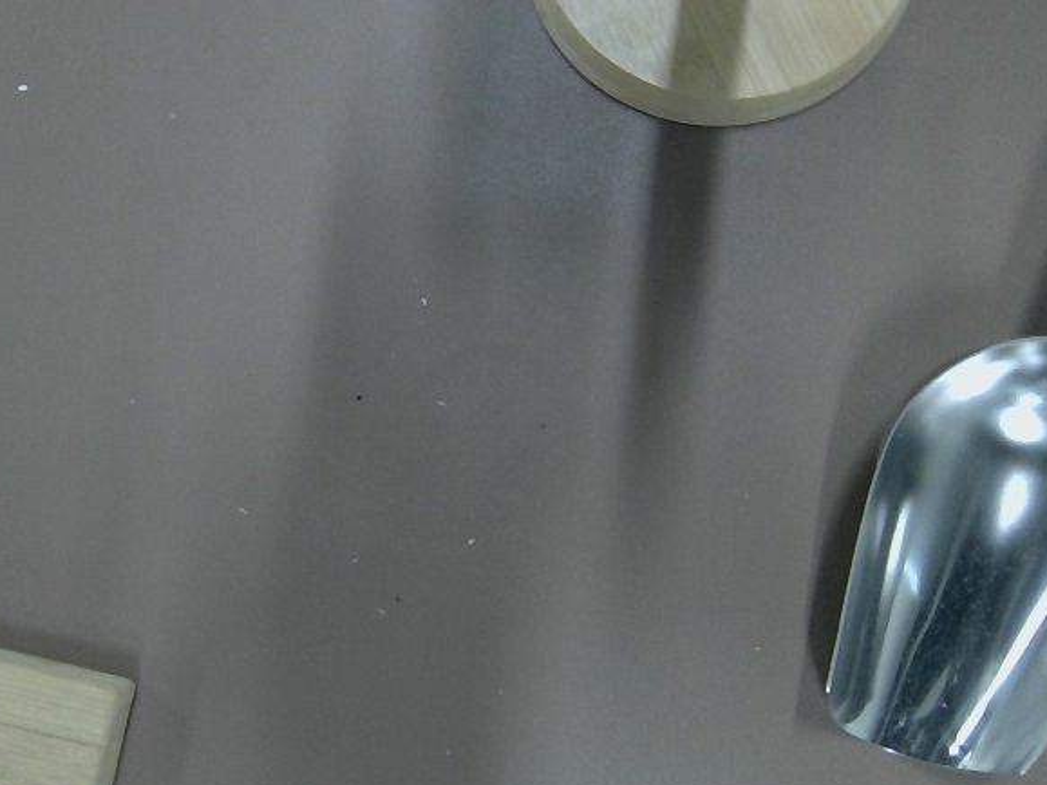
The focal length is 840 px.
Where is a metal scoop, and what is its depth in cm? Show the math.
Position in the image: (943, 655)
Opposite edges: (940, 377), (940, 762)
Apparent span = 762 - 377 = 385 px
Physical span: about 13.1 cm
Depth = focal length * physical span / apparent span = 840 * 13.1 / 385 = 28.6 cm
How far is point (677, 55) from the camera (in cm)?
31.4
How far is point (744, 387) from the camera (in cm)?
31.2
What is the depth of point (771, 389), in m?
0.312
